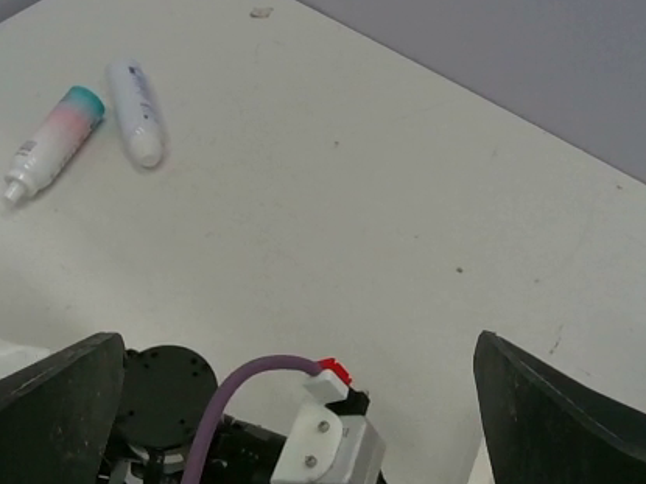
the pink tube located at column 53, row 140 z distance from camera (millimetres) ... 658
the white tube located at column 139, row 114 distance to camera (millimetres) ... 675
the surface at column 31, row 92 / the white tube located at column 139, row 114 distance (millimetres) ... 187
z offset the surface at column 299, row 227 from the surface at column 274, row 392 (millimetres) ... 105
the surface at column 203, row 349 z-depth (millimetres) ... 547
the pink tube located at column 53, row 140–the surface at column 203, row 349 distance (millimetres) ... 294
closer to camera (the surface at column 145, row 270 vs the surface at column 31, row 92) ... surface at column 145, row 270
